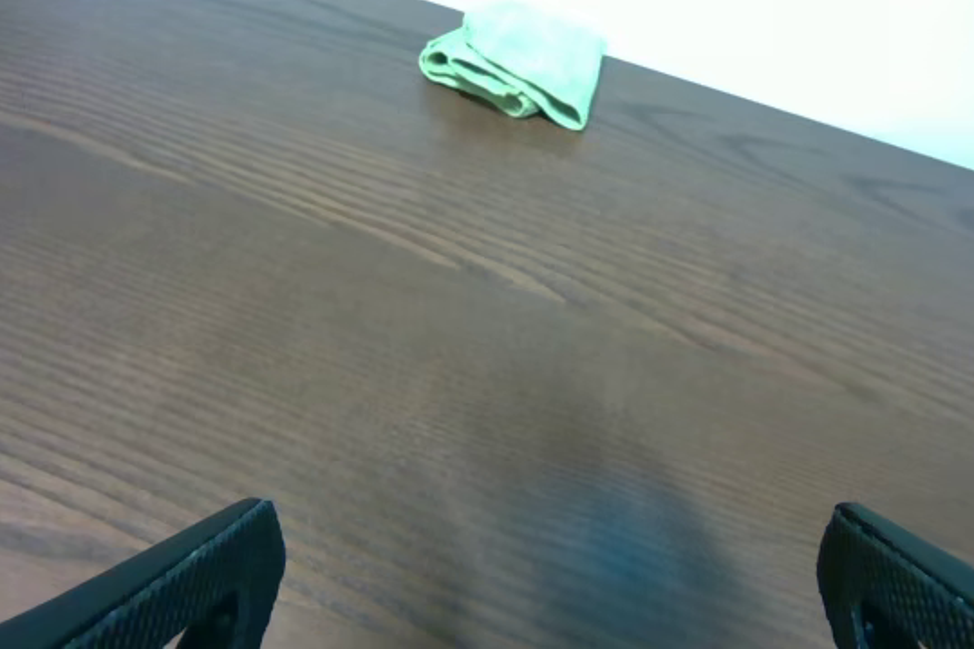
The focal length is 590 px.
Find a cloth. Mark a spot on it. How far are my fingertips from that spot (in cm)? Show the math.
Where the fingertips would meet: pixel (541, 533), depth ≈ 9.5 cm
Cloth: pixel (519, 58), depth ≈ 43.6 cm
Ahead = object depth - fingertip depth = 43.6 - 9.5 = 34.1 cm
Right of the fingertips ≈ -2.0 cm
Down from the fingertips ≈ -23.2 cm
Straight-line distance = sqrt(ahead^2 + right^2 + down^2) = sqrt(34.1^2 + (-2.0)^2 + (-23.2)^2) = 41.3 cm
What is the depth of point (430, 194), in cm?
36.4
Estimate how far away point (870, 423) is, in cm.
30.5
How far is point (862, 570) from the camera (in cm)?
8.3
